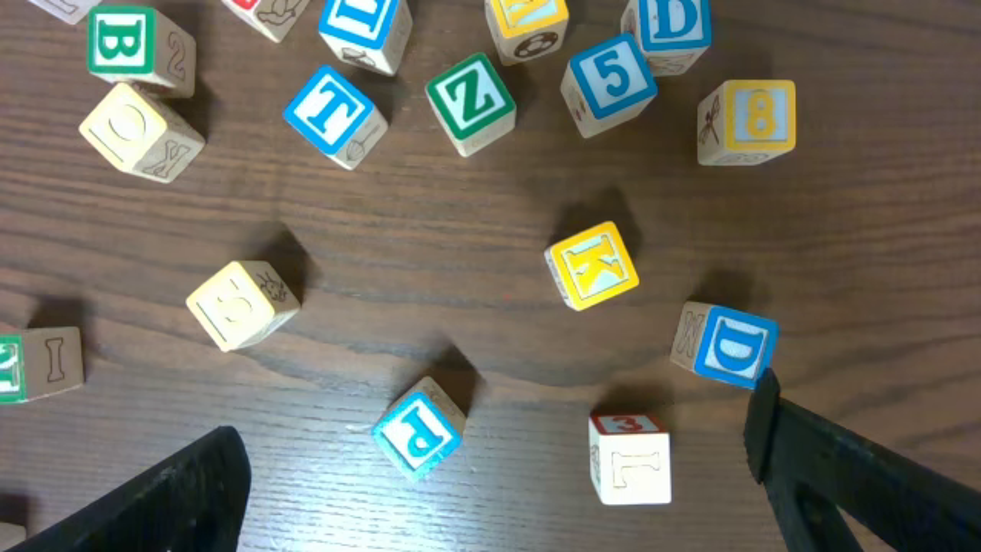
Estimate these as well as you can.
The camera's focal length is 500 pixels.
A grasp on the yellow block at pixel (590, 266) requires a jaw opening of about 1.3 in.
Edge to edge, the cube at pixel (242, 304) spans 1.5 in.
